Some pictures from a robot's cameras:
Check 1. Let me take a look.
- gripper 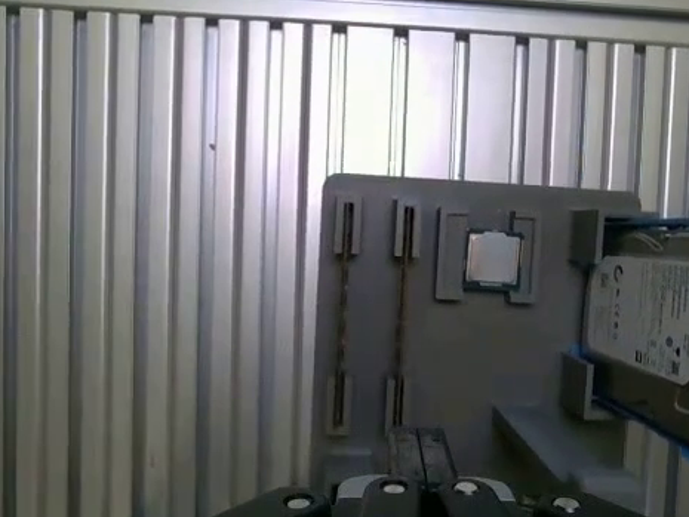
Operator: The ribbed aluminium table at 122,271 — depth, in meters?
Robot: Approximately 0.37 m
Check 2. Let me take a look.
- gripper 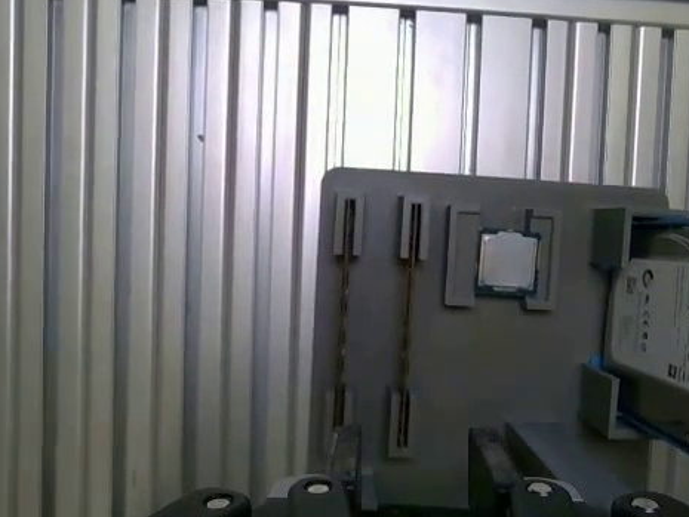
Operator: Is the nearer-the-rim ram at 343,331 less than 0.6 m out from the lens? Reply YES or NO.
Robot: YES
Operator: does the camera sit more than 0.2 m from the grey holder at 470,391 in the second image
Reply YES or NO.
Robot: YES
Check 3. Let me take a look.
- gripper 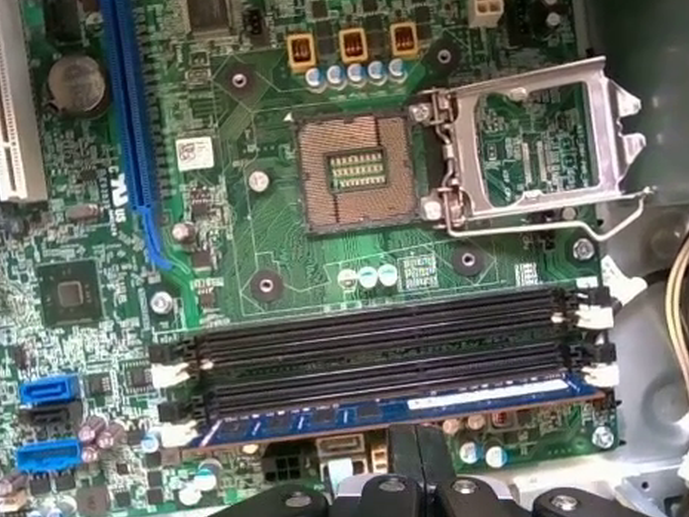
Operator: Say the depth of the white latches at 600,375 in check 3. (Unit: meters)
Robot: Approximately 0.20 m
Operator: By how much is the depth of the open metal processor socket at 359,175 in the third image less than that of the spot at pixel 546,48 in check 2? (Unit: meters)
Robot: 0.13 m
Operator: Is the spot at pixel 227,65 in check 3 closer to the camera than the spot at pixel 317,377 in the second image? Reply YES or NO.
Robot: YES
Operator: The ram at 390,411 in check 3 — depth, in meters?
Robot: Approximately 0.20 m
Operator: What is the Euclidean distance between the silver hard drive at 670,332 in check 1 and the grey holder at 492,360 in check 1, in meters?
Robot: Approximately 0.12 m
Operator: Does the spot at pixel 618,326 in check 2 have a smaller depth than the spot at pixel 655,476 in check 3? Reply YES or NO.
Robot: NO
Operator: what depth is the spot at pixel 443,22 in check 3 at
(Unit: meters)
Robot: Approximately 0.21 m
